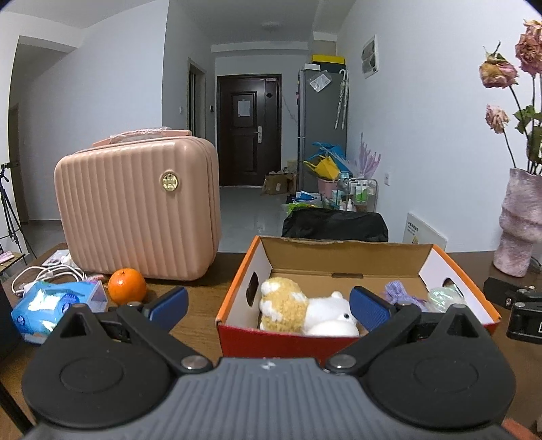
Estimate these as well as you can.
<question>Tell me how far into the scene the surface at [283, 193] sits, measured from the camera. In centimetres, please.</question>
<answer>It's 420.7 centimetres away.</answer>
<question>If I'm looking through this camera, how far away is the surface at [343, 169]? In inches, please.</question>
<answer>It's about 91.7 inches away.</answer>
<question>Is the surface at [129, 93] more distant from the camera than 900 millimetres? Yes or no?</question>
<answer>Yes.</answer>
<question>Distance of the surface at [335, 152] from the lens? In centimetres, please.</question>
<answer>It's about 238.8 centimetres away.</answer>
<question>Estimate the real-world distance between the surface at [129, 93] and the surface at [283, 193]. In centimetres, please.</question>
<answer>It comes to 283.5 centimetres.</answer>
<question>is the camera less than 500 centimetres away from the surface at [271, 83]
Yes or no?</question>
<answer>Yes.</answer>
